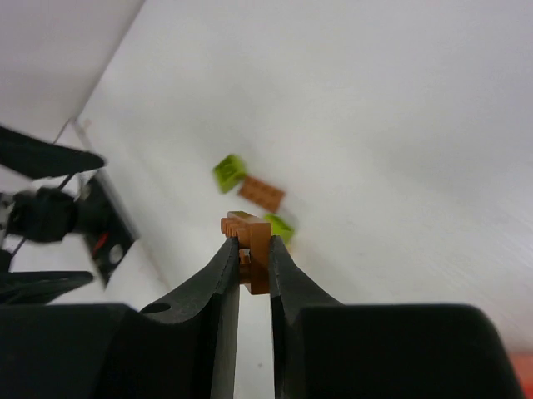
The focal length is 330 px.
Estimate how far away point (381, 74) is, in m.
0.36
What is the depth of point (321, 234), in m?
0.37
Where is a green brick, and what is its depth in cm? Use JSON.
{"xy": [281, 229], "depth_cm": 37.4}
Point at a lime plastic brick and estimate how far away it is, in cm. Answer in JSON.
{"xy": [230, 170], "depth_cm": 44.3}
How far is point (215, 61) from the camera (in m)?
0.52
